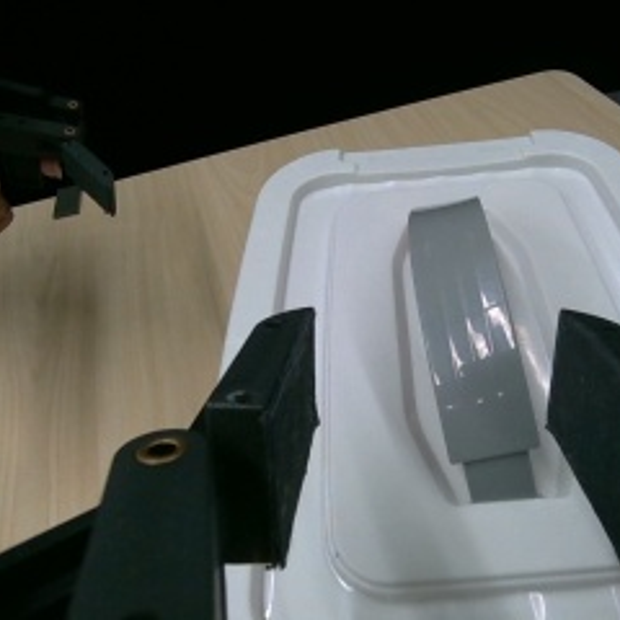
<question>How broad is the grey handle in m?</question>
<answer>The breadth of the grey handle is about 0.025 m.</answer>
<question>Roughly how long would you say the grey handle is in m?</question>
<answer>The object referred to as the grey handle is roughly 0.092 m long.</answer>
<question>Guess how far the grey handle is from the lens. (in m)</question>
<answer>The grey handle lies at roughly 0.157 m from the camera.</answer>
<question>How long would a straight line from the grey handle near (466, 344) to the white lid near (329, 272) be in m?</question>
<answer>The 3D distance between the grey handle and the white lid comes to 0.079 m.</answer>
